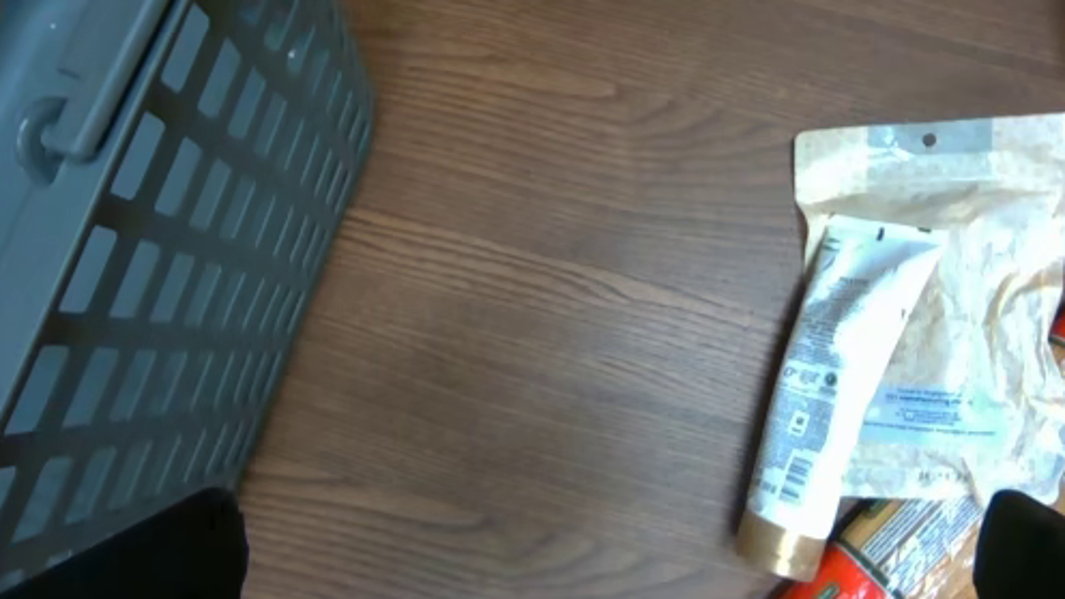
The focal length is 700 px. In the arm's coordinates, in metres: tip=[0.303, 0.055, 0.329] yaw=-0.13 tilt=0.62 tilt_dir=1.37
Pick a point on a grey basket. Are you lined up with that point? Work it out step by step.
Grey basket: at (142, 86)
Spot straight below the gripper: (575, 425)
Error right in the picture ~ -0.119 m
Error up in the picture ~ 0.099 m
Picture right, in the arm's axes = (cos(yaw), sin(yaw)) = (cos(-0.13), sin(-0.13)) = (0.992, -0.130)
Picture up, in the arm's axes = (-sin(yaw), cos(yaw)) = (0.130, 0.992)
Move = error right * picture right + error up * picture up = -0.119 * (0.992, -0.130) + 0.099 * (0.130, 0.992) = (-0.105, 0.114) m
Target = tip + move = (0.303, 0.055) + (-0.105, 0.114) = (0.198, 0.169) m
Length of the move = sqrt((-0.105)**2 + 0.114**2) = 0.155 m
Lined up (within 0.02 m)? 0.155 >= 0.02, so no
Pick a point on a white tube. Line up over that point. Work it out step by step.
White tube: at (879, 256)
Spot straight below the gripper: (575, 425)
Error right in the picture ~ 0.177 m
Error up in the picture ~ 0.100 m
Picture right, in the arm's axes = (cos(yaw), sin(yaw)) = (cos(-0.13), sin(-0.13)) = (0.992, -0.130)
Picture up, in the arm's axes = (-sin(yaw), cos(yaw)) = (0.130, 0.992)
Move = error right * picture right + error up * picture up = 0.177 * (0.992, -0.130) + 0.100 * (0.130, 0.992) = (0.189, 0.076) m
Target = tip + move = (0.303, 0.055) + (0.189, 0.076) = (0.492, 0.131) m
Length of the move = sqrt(0.189**2 + 0.076**2) = 0.204 m
Lined up to begin with (within 0.02 m)? 0.204 >= 0.02, so no
